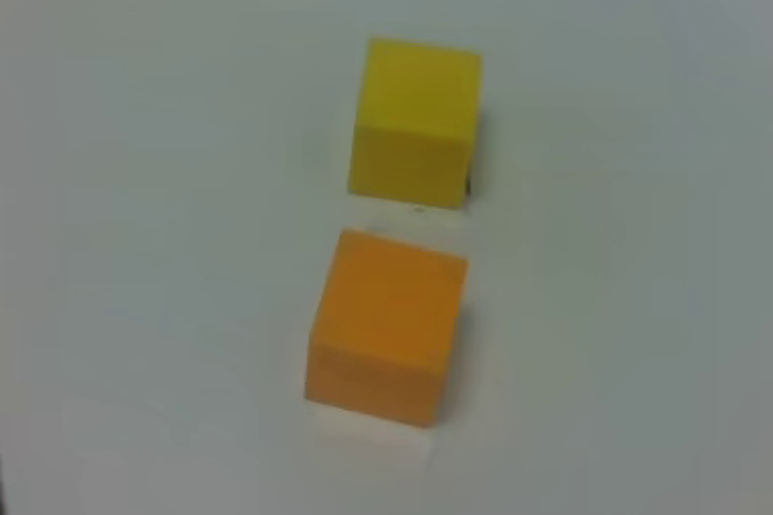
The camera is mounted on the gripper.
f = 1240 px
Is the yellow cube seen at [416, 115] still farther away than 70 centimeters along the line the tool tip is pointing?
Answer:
No.
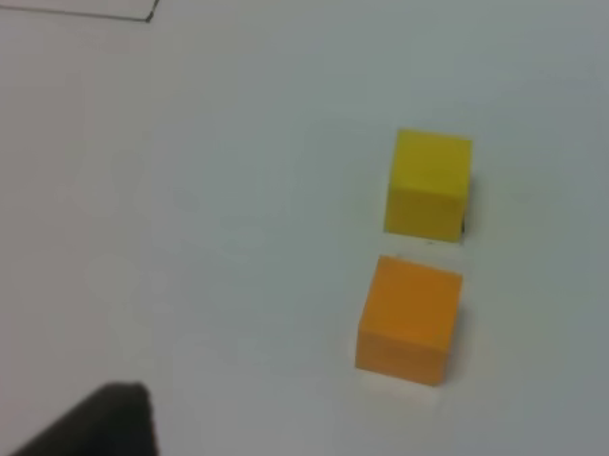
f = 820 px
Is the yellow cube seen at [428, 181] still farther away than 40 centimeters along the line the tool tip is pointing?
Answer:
No.
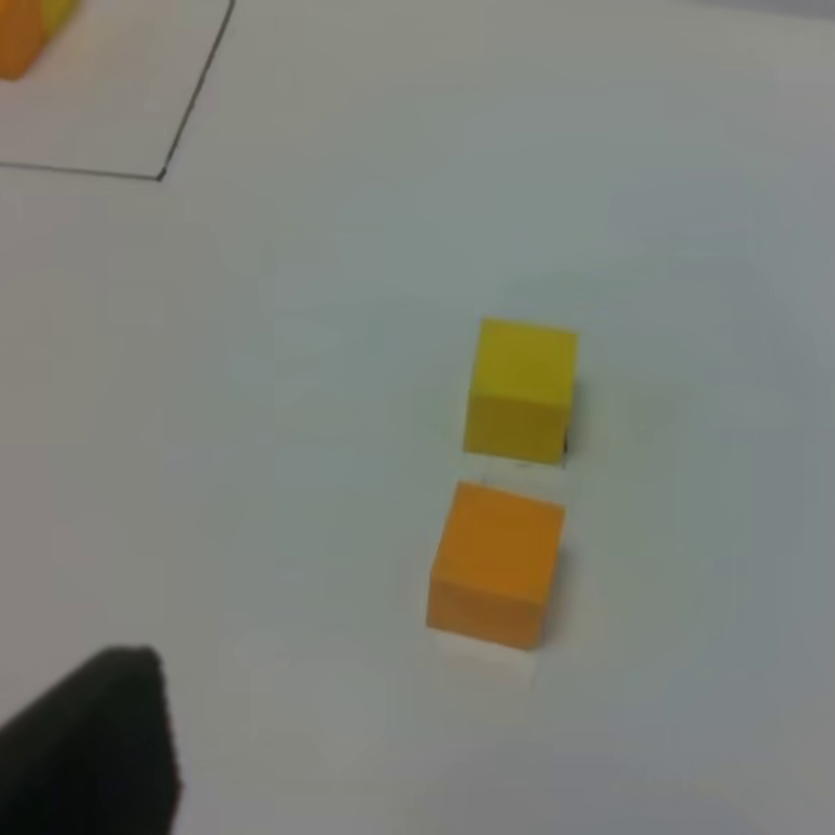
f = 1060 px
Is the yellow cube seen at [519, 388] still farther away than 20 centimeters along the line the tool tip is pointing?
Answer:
Yes.
